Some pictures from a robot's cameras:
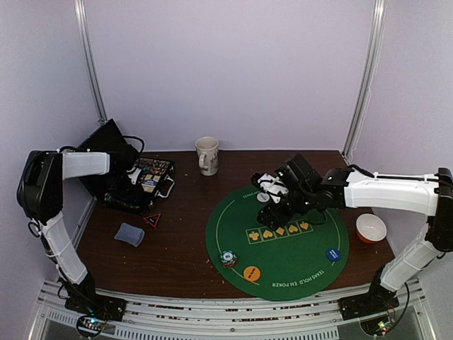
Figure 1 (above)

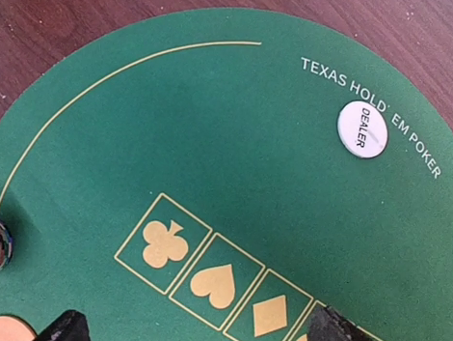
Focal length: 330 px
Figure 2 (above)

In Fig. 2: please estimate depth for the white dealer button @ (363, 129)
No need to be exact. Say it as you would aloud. Twenty-four centimetres
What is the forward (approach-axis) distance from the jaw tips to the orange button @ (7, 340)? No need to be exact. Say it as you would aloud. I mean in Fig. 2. Five centimetres
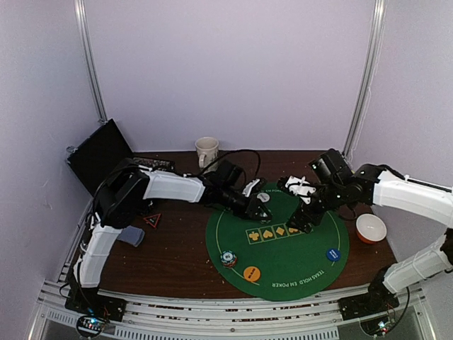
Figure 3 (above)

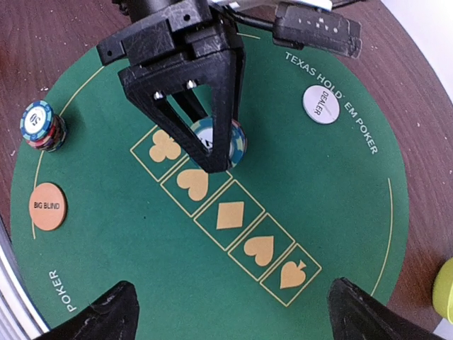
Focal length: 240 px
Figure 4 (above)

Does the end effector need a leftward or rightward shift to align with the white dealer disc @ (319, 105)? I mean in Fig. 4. Right
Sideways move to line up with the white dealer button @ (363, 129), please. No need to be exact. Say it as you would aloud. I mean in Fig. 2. Thirteen centimetres to the right
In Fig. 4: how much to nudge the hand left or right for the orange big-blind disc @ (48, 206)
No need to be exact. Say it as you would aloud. Eighteen centimetres to the left
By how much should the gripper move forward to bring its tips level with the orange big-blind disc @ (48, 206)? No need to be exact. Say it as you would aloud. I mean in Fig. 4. Ten centimetres
